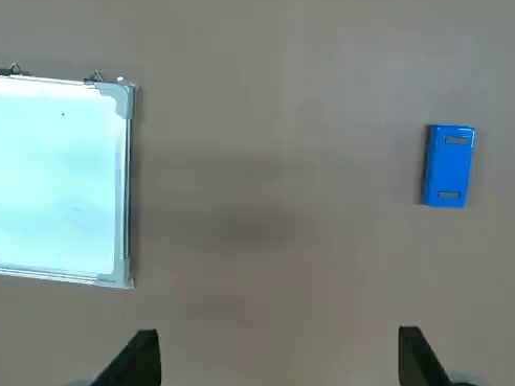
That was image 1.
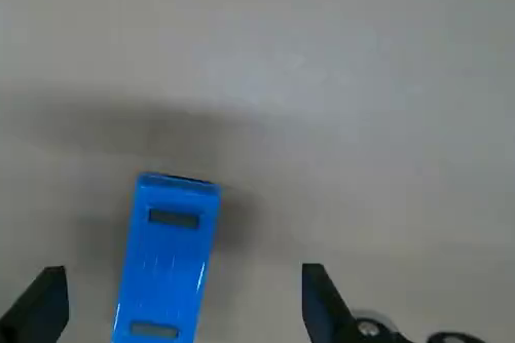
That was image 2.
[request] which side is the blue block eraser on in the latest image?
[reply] Left
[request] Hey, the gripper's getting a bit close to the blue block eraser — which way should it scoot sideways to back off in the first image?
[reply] Left
